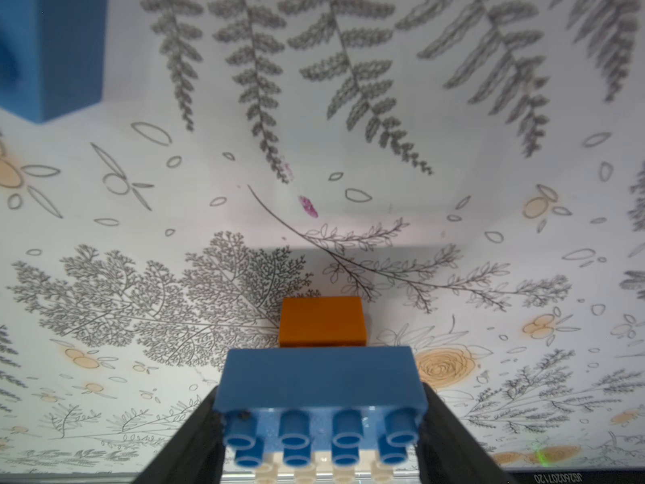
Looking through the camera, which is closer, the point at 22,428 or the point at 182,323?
the point at 182,323

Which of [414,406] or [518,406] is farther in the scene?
[518,406]

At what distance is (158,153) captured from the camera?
0.239 feet

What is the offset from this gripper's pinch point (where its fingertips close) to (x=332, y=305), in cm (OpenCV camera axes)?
(0.5, -2.8, 1.0)

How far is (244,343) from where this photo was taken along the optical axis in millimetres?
124

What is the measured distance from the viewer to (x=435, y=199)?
8.4cm

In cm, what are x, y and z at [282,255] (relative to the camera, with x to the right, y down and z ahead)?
(-1.4, 0.4, 9.5)

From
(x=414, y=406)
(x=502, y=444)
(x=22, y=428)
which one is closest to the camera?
(x=414, y=406)

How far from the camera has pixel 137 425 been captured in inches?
6.66

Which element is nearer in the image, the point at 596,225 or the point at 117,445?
the point at 596,225

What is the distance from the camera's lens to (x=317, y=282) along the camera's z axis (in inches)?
4.05

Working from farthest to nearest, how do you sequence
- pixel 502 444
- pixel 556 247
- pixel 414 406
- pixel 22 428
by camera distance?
pixel 502 444
pixel 22 428
pixel 556 247
pixel 414 406

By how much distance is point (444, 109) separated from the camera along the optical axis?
7.0 cm

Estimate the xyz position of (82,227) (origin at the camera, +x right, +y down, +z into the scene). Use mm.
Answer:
(-77, -4, 85)

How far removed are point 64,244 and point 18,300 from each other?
0.04 m

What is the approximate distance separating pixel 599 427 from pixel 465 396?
0.405 feet

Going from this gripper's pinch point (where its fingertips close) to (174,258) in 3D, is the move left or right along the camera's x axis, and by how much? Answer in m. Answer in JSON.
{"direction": "left", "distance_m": 0.051}

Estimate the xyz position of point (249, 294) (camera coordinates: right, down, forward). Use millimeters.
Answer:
(-29, 19, 105)

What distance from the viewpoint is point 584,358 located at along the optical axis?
141 millimetres

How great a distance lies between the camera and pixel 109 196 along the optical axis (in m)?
0.08

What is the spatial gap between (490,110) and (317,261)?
0.06 metres

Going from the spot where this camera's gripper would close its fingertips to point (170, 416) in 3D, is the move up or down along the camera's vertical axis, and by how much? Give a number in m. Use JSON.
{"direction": "down", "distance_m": 0.048}

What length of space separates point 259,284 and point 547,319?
0.13 meters

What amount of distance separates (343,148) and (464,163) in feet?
0.12

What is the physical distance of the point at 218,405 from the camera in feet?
0.24

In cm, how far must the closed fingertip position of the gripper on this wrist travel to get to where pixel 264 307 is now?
3.7

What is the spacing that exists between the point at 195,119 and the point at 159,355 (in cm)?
10.8
